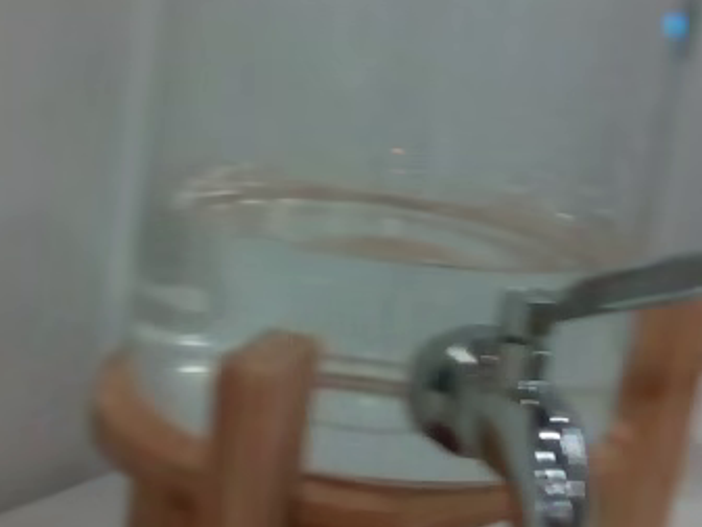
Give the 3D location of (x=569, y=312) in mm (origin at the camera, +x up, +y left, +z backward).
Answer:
(-11, -49, -293)

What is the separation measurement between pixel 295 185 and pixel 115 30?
0.18 metres

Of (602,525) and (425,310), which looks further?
(602,525)

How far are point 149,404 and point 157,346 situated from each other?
0.69 inches

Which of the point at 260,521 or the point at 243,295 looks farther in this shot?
the point at 243,295

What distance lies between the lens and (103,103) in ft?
1.65

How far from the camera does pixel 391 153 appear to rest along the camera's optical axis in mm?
344

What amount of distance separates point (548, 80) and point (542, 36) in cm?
1.1

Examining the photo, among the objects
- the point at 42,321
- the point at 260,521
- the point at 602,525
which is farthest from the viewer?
the point at 42,321

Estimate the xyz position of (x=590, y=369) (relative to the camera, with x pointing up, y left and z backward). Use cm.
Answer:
(-2.8, -6.2, -33.7)

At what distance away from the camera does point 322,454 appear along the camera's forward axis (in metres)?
0.33

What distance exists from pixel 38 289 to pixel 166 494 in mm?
194

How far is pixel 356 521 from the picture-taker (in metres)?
0.31

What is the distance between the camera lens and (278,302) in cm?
33.0

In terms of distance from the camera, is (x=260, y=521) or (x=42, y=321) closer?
(x=260, y=521)

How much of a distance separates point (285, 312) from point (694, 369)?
0.478 feet

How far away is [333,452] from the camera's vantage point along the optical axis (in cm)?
32.8

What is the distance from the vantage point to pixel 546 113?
340 mm

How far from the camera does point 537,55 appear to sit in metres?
0.34

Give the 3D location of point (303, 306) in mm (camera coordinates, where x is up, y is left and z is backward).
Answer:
(-11, 12, -327)

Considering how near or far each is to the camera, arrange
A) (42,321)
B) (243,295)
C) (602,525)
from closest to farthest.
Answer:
(243,295)
(602,525)
(42,321)

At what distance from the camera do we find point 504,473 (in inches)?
11.41

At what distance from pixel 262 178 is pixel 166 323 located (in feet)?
0.16
